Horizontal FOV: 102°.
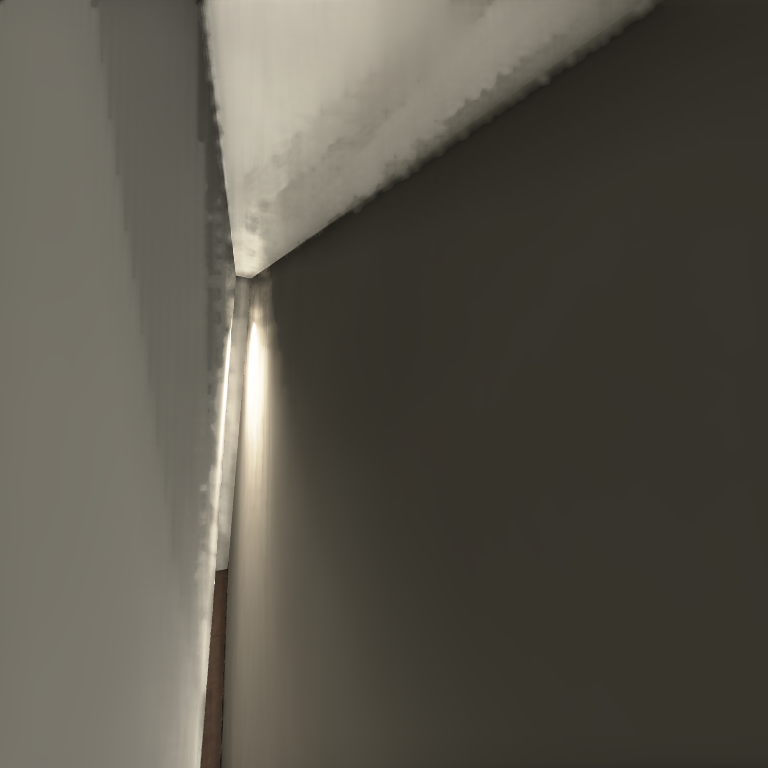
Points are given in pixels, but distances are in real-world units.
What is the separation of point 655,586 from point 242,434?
2053 mm

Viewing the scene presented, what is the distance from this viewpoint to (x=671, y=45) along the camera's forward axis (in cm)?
7.0

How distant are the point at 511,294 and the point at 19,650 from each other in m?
0.12

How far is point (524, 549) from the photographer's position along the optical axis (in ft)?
0.31

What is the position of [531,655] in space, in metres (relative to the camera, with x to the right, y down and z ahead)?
(0.044, 0.080, 0.091)

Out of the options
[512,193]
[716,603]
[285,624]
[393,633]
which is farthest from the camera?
[285,624]

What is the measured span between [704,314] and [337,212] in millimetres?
288

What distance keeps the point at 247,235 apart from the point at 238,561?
147.5cm

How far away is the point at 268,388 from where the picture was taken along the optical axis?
0.76 metres

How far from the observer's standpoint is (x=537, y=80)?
101 mm

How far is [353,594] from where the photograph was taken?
0.21 metres

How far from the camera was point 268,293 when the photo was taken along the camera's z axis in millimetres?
927

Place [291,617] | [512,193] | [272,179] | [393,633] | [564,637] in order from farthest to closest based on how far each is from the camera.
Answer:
1. [291,617]
2. [272,179]
3. [393,633]
4. [512,193]
5. [564,637]

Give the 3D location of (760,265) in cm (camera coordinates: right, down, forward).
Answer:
(6.8, -2.2, 5.6)

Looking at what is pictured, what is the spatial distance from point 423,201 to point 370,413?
0.13 metres

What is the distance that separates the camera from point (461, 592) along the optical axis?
119 millimetres

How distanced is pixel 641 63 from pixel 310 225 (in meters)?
0.33

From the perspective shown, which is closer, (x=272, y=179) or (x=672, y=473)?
(x=672, y=473)

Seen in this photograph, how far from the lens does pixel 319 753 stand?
0.25 meters

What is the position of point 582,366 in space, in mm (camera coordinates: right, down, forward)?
(54, -5, 83)

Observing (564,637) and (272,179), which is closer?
(564,637)

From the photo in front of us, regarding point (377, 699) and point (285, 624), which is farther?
point (285, 624)

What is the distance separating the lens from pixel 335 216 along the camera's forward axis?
0.30 meters
